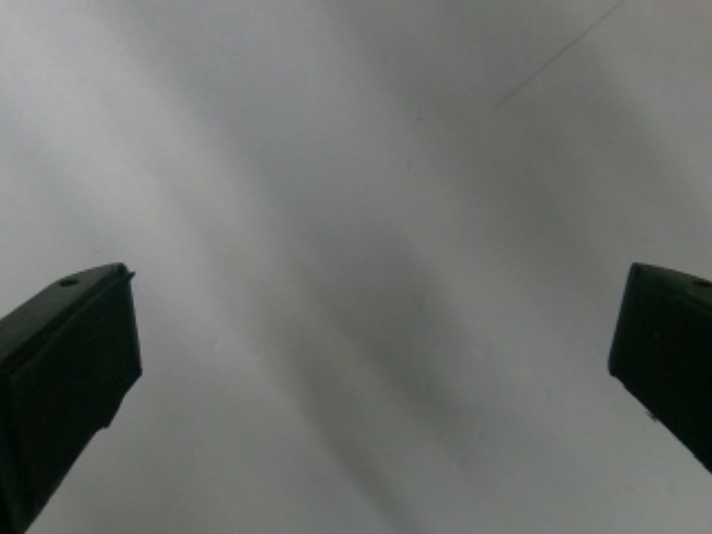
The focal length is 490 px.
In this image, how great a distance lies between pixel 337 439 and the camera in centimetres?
14.7

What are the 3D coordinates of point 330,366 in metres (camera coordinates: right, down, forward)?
(-0.008, 0.030, 0.146)

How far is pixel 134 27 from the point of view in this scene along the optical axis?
137mm

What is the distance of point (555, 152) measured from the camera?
0.468 feet

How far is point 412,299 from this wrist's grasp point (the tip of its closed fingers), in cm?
3.5

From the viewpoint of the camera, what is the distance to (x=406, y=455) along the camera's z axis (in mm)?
148

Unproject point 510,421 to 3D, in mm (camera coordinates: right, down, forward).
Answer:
(46, 47, 148)

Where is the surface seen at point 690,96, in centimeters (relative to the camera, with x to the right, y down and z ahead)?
(9.6, -4.9, 14.2)

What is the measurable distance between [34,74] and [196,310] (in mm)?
84

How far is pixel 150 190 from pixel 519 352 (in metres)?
0.120

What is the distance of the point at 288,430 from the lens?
14.7cm

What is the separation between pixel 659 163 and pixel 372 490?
0.129 metres

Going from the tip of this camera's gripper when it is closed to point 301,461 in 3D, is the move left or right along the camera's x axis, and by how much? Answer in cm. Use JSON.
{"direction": "left", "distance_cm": 2.0}

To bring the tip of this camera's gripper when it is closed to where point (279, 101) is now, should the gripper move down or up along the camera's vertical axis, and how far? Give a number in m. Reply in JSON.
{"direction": "up", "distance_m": 0.055}

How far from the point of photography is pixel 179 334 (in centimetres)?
14.4

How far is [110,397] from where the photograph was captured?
0.256 feet

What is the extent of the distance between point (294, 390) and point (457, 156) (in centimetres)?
8.5

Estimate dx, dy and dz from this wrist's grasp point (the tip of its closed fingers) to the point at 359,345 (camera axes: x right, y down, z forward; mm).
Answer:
(-3, 17, 33)

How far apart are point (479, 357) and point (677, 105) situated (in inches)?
3.62

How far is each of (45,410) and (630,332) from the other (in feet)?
0.302

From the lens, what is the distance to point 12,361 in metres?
0.058

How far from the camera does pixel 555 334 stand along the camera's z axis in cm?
14.6
